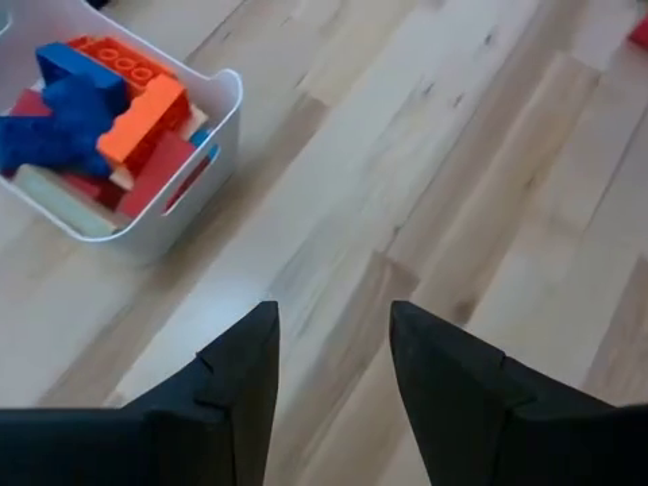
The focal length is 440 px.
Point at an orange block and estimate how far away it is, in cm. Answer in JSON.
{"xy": [158, 114], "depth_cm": 26.9}
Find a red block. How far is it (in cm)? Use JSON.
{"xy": [173, 150], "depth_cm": 27.4}
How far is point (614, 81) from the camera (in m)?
0.39
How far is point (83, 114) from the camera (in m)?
0.28
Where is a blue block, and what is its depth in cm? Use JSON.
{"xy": [62, 61], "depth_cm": 29.4}
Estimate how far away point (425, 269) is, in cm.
32.4
